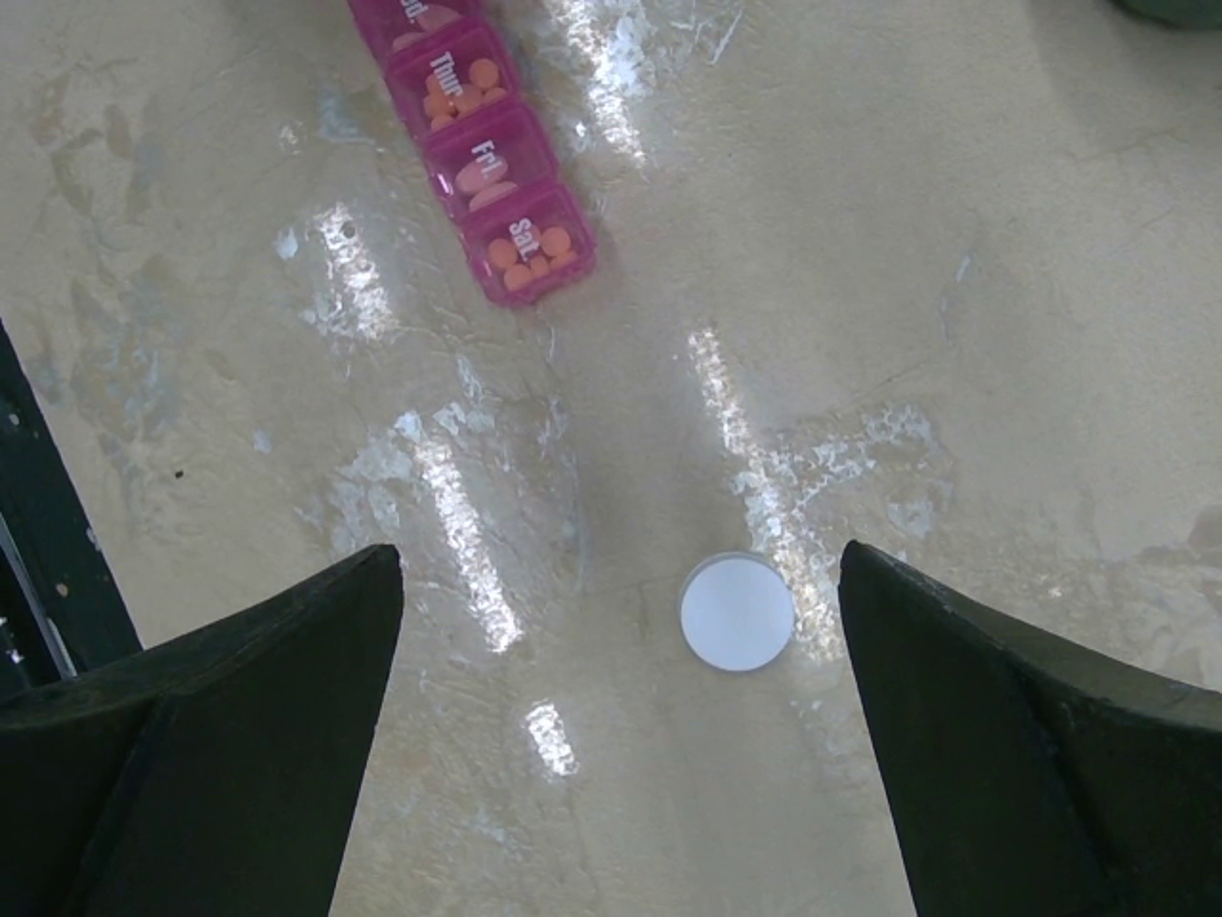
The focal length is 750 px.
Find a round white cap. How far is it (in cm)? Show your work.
Location: (736, 614)
Edge pixels: (737, 553), (737, 671)
Apparent span = 671 - 553 = 118 px
Physical span: about 4.0 cm
Depth = focal length * physical span / apparent span = 750 * 4.0 / 118 = 25.4 cm
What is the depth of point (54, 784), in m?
0.06
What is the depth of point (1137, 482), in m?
0.26
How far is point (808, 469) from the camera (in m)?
0.26
